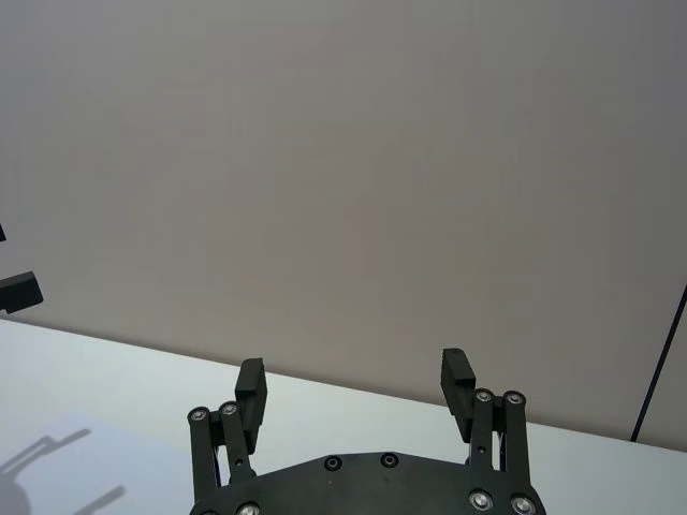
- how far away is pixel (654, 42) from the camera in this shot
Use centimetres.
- 28.0 centimetres from the camera.
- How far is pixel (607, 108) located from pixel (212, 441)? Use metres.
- Approximately 0.332 metres.
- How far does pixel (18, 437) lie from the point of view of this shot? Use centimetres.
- 39.7 centimetres or so.
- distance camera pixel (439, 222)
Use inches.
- I'd say 14.6 inches.
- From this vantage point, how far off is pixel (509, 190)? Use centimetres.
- I'd say 34.3 centimetres.
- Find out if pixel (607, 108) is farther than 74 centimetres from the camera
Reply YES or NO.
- NO
